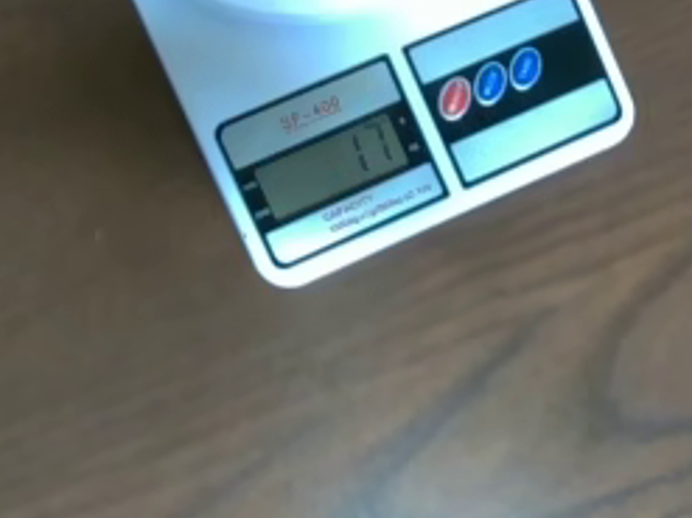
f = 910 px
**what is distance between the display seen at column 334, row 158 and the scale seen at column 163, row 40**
around 7.1 cm

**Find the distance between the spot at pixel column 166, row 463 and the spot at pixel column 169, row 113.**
around 12.8 cm

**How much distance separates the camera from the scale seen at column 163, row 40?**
around 32.5 cm

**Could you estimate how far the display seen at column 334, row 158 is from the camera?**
around 32.6 cm

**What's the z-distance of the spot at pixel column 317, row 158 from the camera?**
around 32.5 cm

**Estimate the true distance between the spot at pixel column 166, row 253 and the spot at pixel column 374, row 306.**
around 7.8 cm

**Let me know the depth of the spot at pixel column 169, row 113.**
around 34.6 cm

